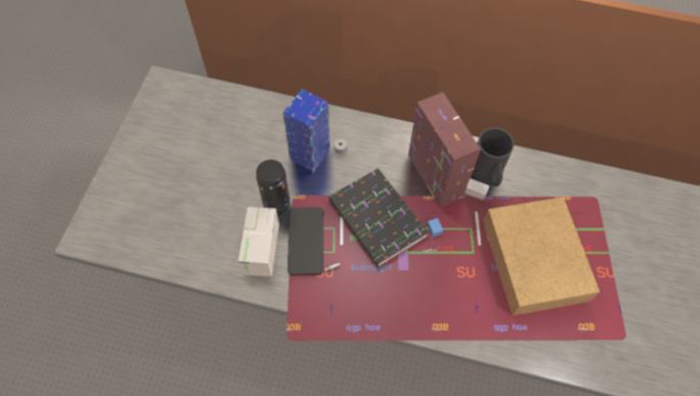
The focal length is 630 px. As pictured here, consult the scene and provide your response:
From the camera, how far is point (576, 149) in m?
1.85

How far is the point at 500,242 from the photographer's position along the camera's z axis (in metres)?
1.31

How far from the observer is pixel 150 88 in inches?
61.57

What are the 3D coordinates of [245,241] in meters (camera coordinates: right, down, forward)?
(-0.214, 0.088, 1.292)

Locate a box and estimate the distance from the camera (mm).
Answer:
(539, 256), 1296 mm

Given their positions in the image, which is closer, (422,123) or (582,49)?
(422,123)

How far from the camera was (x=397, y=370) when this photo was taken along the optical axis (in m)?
2.02

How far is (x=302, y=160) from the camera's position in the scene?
4.731ft

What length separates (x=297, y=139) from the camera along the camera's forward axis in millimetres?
1370

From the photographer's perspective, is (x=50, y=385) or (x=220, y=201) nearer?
(x=220, y=201)

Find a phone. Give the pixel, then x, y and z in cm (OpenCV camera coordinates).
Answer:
[306, 241], at (-9.5, 9.4, 136.6)

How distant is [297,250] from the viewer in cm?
135.6

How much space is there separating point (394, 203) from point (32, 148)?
164.9cm

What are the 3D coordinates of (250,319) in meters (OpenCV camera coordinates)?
(-0.330, 0.403, 2.093)

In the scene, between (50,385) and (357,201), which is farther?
(50,385)

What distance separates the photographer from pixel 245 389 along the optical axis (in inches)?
78.25

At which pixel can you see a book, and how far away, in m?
(378, 217), 1.379 m

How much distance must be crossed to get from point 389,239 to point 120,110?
1555 millimetres

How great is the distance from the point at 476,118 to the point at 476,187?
486 millimetres

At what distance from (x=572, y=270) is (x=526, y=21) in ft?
1.96
